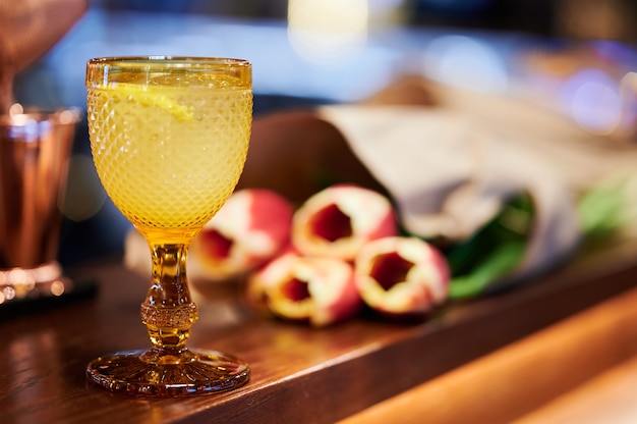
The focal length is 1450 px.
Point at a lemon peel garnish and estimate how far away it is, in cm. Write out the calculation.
Pixel: (154, 100)
Endpoints: (115, 86), (193, 115)
Apparent size = √((193 - 115)² + (115 - 86)²) = 83 px
Physical size ≈ 4.0 cm
Depth = focal length · physical size / apparent size = 1450 · 4.0 / 83 = 69.9 cm
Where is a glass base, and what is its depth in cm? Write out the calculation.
Pixel: (168, 372)
Endpoints: (87, 372), (247, 372)
Apparent size = 247 - 87 = 160 px
Physical size ≈ 8.0 cm
Depth = focal length · physical size / apparent size = 1450 · 8.0 / 160 = 72.5 cm
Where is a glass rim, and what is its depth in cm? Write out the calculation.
Pixel: (168, 61)
Endpoints: (87, 61), (249, 63)
Apparent size = √((249 - 87)² + (63 - 61)²) = 162 px
Physical size ≈ 7.9 cm
Depth = focal length · physical size / apparent size = 1450 · 7.9 / 162 = 70.7 cm
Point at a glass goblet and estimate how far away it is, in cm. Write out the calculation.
Pixel: (168, 197)
Endpoints: (168, 59), (168, 395)
Apparent size = 395 - 59 = 336 px
Physical size ≈ 16.4 cm
Depth = focal length · physical size / apparent size = 1450 · 16.4 / 336 = 70.8 cm
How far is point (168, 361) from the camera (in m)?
0.729
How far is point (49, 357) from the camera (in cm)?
75.7
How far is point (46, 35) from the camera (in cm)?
91.1
